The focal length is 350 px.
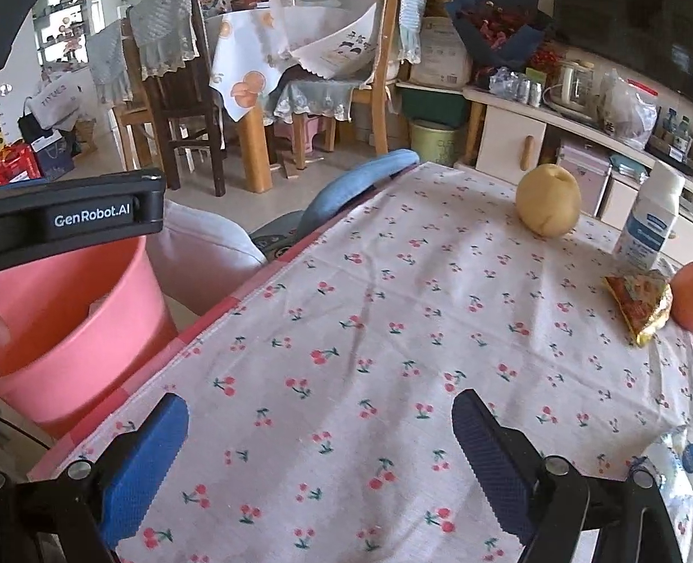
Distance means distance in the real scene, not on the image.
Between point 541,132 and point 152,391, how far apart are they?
136.0cm

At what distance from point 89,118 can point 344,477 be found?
351.4cm

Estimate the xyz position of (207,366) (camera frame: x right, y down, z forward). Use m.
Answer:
(-0.091, 0.056, 0.210)

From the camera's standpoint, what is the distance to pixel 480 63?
1.11 m

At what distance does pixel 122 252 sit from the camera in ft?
0.95

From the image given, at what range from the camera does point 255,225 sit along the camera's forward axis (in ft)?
3.94

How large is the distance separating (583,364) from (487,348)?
0.08 m

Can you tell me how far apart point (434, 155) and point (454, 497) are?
1.46 meters

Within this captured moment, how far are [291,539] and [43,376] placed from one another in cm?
17.4

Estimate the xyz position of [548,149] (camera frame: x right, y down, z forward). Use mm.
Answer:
(782, -514, 1103)

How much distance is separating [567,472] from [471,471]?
11.3cm

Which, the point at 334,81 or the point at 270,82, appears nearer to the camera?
the point at 270,82

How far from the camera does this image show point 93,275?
30.5 centimetres

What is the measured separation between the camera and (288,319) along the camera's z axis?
0.24 m

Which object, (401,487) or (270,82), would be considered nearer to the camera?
(401,487)

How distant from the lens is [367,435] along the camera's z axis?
177 millimetres

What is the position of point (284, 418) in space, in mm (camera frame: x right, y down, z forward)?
(-35, 78, 184)

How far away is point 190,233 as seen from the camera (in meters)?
0.33

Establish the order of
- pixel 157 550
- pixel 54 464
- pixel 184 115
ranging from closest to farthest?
pixel 157 550
pixel 54 464
pixel 184 115

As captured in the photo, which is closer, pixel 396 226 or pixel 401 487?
pixel 401 487

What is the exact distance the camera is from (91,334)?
0.558 feet

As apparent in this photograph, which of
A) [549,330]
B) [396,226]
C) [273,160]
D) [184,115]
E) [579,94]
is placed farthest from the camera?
[273,160]

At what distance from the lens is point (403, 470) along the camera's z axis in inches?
6.34
